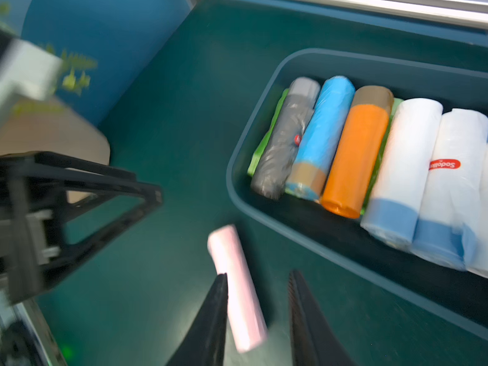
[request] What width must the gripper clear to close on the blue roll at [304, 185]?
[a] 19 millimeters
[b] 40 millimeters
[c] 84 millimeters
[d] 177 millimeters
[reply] [b] 40 millimeters
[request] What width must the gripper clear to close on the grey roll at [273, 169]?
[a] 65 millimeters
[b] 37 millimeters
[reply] [b] 37 millimeters
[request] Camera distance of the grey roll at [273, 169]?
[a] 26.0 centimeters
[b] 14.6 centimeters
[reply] [a] 26.0 centimeters
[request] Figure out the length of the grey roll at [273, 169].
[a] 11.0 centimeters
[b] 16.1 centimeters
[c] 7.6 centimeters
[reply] [b] 16.1 centimeters
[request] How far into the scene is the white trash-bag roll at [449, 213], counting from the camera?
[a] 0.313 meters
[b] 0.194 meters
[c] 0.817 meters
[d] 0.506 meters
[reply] [b] 0.194 meters
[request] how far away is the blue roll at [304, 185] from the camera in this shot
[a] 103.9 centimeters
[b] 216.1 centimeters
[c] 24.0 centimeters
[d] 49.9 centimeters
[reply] [c] 24.0 centimeters
